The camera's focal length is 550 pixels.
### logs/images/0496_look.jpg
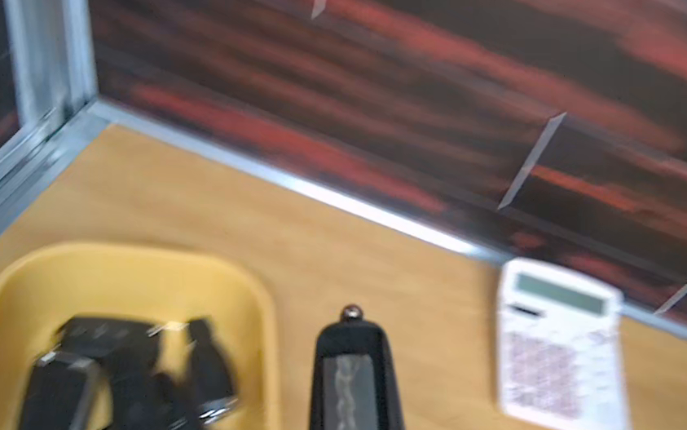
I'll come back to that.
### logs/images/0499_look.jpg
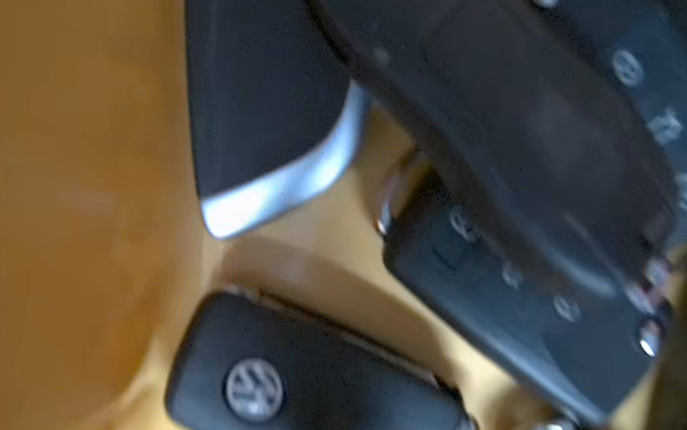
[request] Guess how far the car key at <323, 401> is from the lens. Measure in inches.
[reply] About 4.3 inches.
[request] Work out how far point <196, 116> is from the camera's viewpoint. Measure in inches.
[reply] About 4.2 inches.
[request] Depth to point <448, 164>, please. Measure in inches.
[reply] About 3.8 inches.
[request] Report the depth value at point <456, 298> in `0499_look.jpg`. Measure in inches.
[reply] About 4.5 inches.
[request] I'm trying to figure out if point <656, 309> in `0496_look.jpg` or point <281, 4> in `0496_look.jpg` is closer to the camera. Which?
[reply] Point <281, 4> in `0496_look.jpg`.
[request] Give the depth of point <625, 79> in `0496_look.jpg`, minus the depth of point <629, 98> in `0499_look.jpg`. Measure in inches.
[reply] 14.3 inches.
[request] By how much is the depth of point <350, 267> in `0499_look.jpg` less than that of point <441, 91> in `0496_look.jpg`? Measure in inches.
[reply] 15.3 inches.
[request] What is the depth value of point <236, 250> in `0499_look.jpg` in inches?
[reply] About 4.9 inches.
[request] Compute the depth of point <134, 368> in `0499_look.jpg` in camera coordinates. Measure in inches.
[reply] About 4.5 inches.
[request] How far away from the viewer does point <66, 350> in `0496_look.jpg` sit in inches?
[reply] About 14.2 inches.
